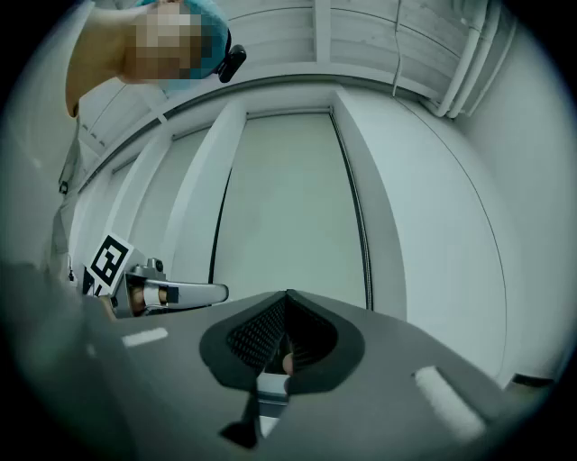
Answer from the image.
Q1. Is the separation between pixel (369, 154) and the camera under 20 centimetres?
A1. no

